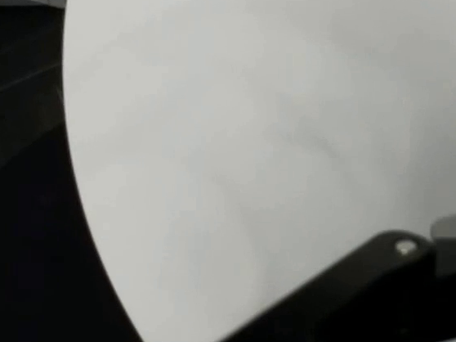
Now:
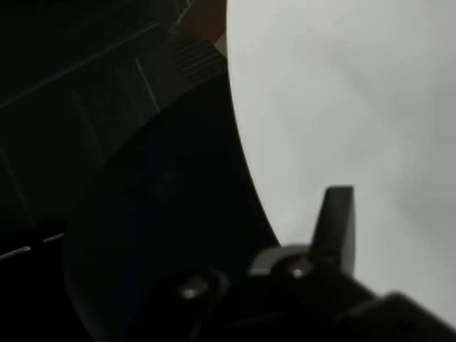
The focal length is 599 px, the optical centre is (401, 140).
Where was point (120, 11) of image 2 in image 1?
[46, 37]
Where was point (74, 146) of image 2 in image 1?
out of view
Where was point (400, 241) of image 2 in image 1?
[225, 257]
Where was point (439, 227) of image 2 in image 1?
[266, 243]
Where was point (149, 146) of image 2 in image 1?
[29, 165]
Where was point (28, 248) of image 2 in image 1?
out of view
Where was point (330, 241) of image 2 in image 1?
on the gripper
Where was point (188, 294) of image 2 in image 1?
on the gripper
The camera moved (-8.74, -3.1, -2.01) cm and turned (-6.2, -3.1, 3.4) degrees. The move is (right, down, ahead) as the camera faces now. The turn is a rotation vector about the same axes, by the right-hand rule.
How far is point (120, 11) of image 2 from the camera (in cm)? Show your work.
Match in image 1: (46, 37)
Lens distortion: small
With the camera's turn undone = (46, 37) rotated by (6.2, 3.1, -3.4) degrees = (74, -7)
Disparity in x = 74 - 120 = -46 px
Pixels from centre = 74 - 401 = -327 px
Depth = (focal length * move right - pixels from centre * move ahead) / disparity = (599 * (-8.74) - (-327) * (-2.01)) / (-46) = (-5235.26 - 657.27) / (-46) = -5892.53 / (-46) = 128.1 cm
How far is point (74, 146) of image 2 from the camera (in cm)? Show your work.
Match in image 1: out of view, so can't triangulate
Estimated depth ≈ 135.8 cm
